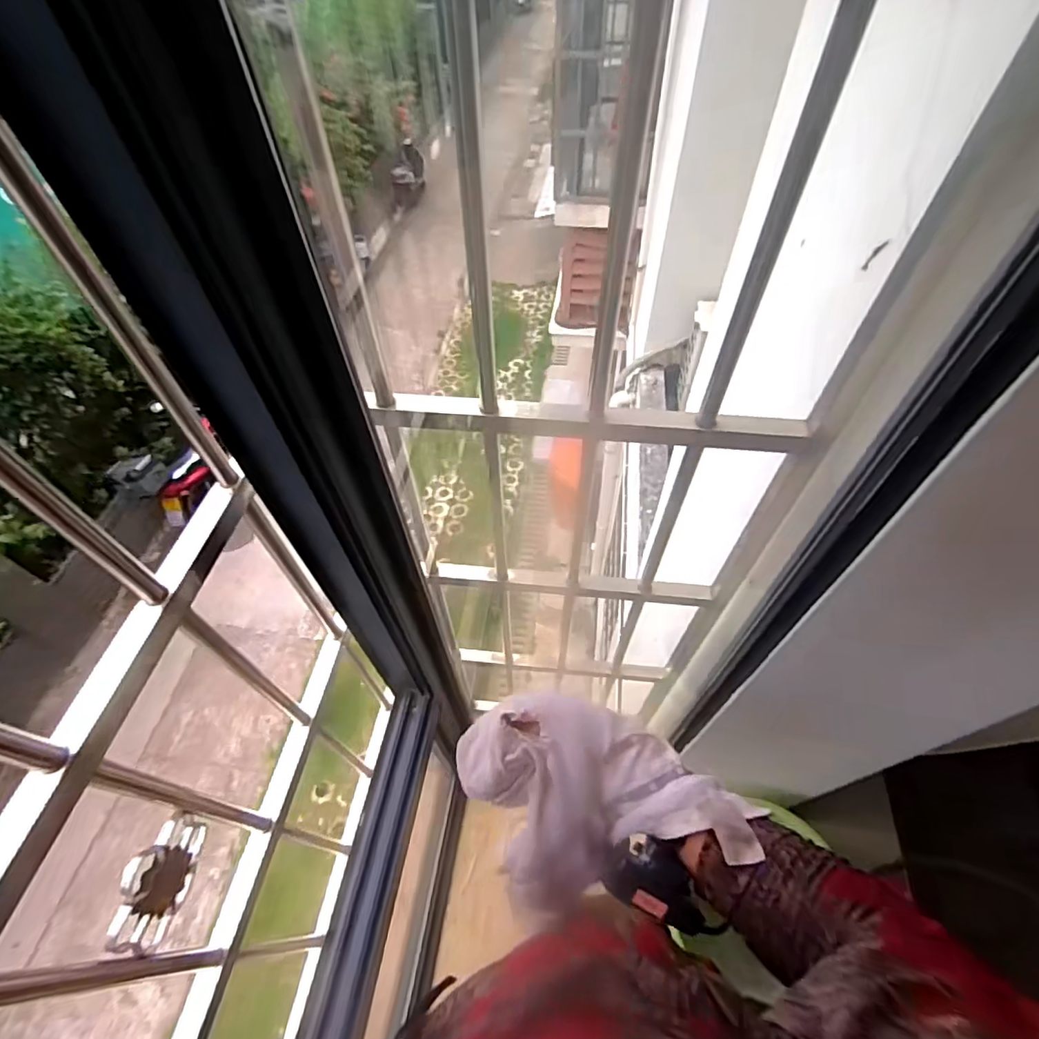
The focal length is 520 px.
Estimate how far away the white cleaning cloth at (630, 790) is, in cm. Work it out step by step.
Endpoints: (467, 797), (743, 797)
True span ≈ 23.8 cm
Apparent span = 743 - 467 = 276 px
Distance = focal length × true span / apparent span = 520 × 23.8 / 276 = 44.8 cm
